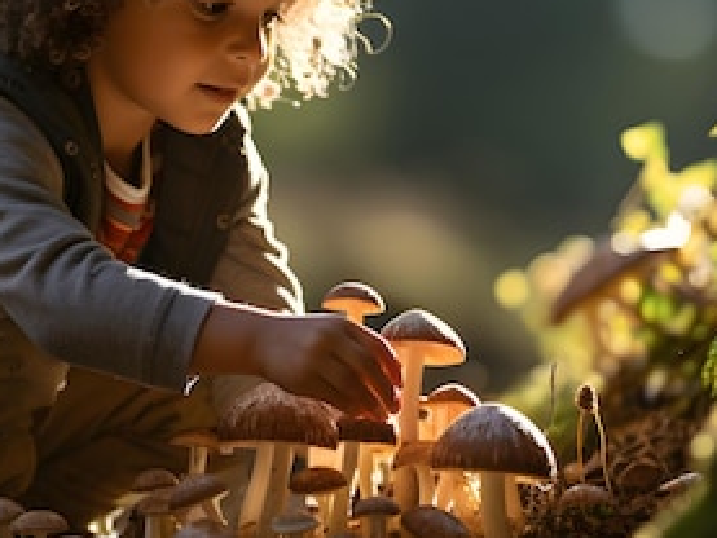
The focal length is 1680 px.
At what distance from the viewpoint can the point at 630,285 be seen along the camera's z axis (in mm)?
5567

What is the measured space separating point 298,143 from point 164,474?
3049cm

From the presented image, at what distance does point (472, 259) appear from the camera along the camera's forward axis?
2726 centimetres

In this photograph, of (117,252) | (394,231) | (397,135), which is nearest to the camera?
(117,252)

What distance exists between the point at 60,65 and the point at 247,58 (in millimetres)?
523

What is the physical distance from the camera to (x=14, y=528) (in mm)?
3777

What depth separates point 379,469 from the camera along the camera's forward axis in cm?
439

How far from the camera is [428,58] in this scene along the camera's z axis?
37.9m

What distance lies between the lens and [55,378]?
423cm

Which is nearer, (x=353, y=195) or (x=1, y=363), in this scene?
(x=1, y=363)

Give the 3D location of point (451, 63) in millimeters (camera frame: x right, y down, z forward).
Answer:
(2107, -4651, 37739)

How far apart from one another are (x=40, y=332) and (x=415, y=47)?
34.5 m

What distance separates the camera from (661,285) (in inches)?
214

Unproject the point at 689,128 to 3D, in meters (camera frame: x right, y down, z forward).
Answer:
(7.38, -3.14, 37.29)

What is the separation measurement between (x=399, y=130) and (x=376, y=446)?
32535 mm

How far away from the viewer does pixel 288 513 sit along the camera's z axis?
3631 mm

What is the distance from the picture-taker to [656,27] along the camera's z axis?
41.0 meters

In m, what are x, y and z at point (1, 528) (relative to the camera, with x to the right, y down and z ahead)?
(-0.80, 0.58, 3.77)

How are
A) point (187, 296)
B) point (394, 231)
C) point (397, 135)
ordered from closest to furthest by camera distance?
point (187, 296) → point (394, 231) → point (397, 135)

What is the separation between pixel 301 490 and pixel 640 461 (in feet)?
3.42

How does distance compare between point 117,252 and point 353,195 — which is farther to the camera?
point 353,195

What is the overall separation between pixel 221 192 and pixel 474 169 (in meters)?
32.2

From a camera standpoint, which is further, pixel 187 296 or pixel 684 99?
pixel 684 99
